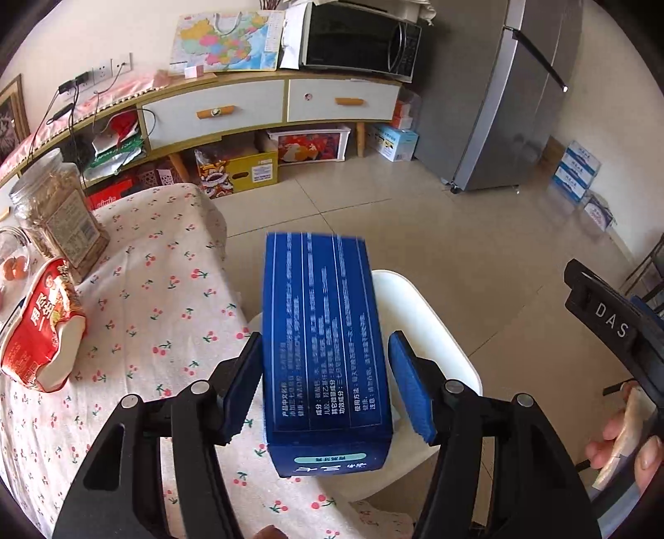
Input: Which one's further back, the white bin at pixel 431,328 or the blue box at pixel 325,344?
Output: white bin
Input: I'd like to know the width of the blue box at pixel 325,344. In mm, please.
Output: 50
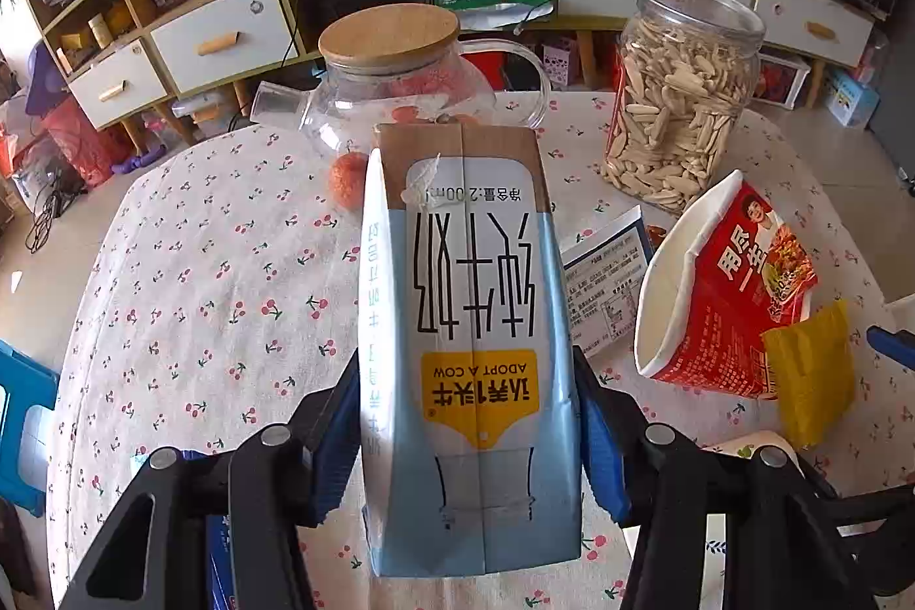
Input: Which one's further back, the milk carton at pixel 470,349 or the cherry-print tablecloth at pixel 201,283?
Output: cherry-print tablecloth
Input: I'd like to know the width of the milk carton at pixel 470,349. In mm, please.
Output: 51
